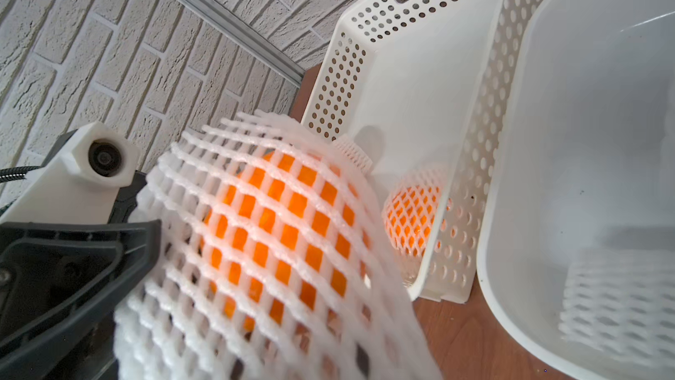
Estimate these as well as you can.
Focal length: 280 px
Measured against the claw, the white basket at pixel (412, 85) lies right.
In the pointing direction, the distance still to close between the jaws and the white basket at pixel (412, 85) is 0.316 meters.
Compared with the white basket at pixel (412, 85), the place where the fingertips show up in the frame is lower.
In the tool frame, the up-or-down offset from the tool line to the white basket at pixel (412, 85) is 0.037 meters up.
